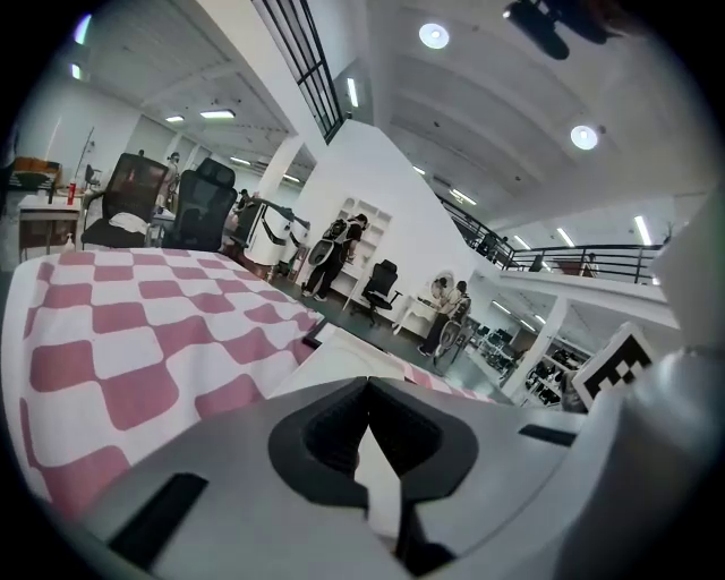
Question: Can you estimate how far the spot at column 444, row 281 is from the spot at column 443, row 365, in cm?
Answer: 163

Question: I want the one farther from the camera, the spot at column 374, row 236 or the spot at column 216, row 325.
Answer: spot at column 374, row 236

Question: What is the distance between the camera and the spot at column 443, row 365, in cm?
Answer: 267

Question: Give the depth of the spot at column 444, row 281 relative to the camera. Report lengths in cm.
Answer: 330

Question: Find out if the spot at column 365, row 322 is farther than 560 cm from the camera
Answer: No

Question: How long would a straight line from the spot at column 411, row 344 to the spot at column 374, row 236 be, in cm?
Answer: 208

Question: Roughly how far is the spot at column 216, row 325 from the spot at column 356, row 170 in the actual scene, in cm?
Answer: 373

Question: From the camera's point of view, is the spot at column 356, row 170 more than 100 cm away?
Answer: Yes

